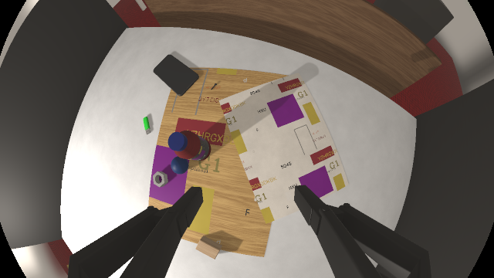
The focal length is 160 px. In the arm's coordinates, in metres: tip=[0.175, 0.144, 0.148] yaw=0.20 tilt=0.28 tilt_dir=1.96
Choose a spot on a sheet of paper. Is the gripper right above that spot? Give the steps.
Sheet of paper: at (282, 144)
Going straight down, the gripper lands at: (253, 178)
Error right in the image ≈ 0.064 m
Error up in the image ≈ 0.070 m
Image right, in the arm's axes = (cos(yaw), sin(yaw)) = (cos(0.20), sin(0.20)) = (0.980, 0.199)
Image up, in the arm's axes = (-sin(yaw), cos(yaw)) = (-0.199, 0.980)
Move = error right * image right + error up * image up = 0.064 * (0.980, 0.199) + 0.070 * (-0.199, 0.980) = (0.049, 0.081) m
New position = tip + move = (0.175, 0.144) + (0.049, 0.081) = (0.224, 0.225) m
Distance to move = sqrt(0.049^2 + 0.081^2) = 0.095 m
Lined up (within 0.02 m)? 0.095 >= 0.02, so no
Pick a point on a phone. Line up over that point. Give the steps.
Phone: at (176, 74)
Going straight down, the gripper lands at: (253, 178)
Error right in the image ≈ -0.200 m
Error up in the image ≈ 0.263 m
Image right, in the arm's axes = (cos(yaw), sin(yaw)) = (cos(0.20), sin(0.20)) = (0.980, 0.199)
Image up, in the arm's axes = (-sin(yaw), cos(yaw)) = (-0.199, 0.980)
Move = error right * image right + error up * image up = -0.200 * (0.980, 0.199) + 0.263 * (-0.199, 0.980) = (-0.248, 0.218) m
New position = tip + move = (0.175, 0.144) + (-0.248, 0.218) = (-0.073, 0.362) m
Distance to move = sqrt((-0.248)^2 + 0.218^2) = 0.330 m
Lined up before the move (within 0.02 m)? 0.330 >= 0.02, so no
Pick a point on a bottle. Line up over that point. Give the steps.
Bottle: at (189, 145)
Going straight down, the gripper lands at: (253, 178)
Error right in the image ≈ -0.102 m
Error up in the image ≈ 0.059 m
Image right, in the arm's axes = (cos(yaw), sin(yaw)) = (cos(0.20), sin(0.20)) = (0.980, 0.199)
Image up, in the arm's axes = (-sin(yaw), cos(yaw)) = (-0.199, 0.980)
Move = error right * image right + error up * image up = -0.102 * (0.980, 0.199) + 0.059 * (-0.199, 0.980) = (-0.112, 0.038) m
New position = tip + move = (0.175, 0.144) + (-0.112, 0.038) = (0.063, 0.182) m
Distance to move = sqrt((-0.112)^2 + 0.038^2) = 0.118 m
Lined up before the move (within 0.02 m)? 0.118 >= 0.02, so no
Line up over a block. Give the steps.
Block: at (208, 247)
Going straight down, the gripper lands at: (253, 178)
Error right in the image ≈ -0.096 m
Error up in the image ≈ -0.154 m
Image right, in the arm's axes = (cos(yaw), sin(yaw)) = (cos(0.20), sin(0.20)) = (0.980, 0.199)
Image up, in the arm's axes = (-sin(yaw), cos(yaw)) = (-0.199, 0.980)
Move = error right * image right + error up * image up = -0.096 * (0.980, 0.199) + (-0.154) * (-0.199, 0.980) = (-0.063, -0.170) m
New position = tip + move = (0.175, 0.144) + (-0.063, -0.170) = (0.112, -0.026) m
Distance to move = sqrt((-0.063)^2 + (-0.170)^2) = 0.181 m
Lined up before the move (within 0.02 m)? 0.181 >= 0.02, so no
